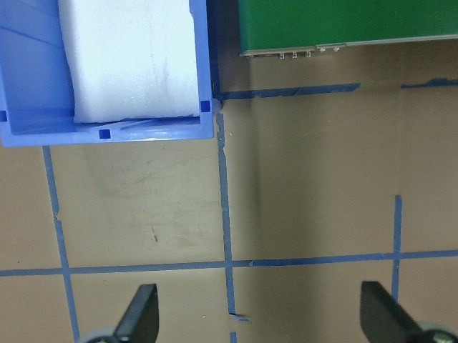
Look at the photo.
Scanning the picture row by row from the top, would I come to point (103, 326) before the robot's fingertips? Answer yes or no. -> No
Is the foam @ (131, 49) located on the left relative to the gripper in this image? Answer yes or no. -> Yes
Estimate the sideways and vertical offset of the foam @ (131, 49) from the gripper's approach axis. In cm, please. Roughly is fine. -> left by 13 / up by 18
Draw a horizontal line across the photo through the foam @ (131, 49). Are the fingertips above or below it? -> Below
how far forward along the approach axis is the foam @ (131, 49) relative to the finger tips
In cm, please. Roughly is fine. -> 26
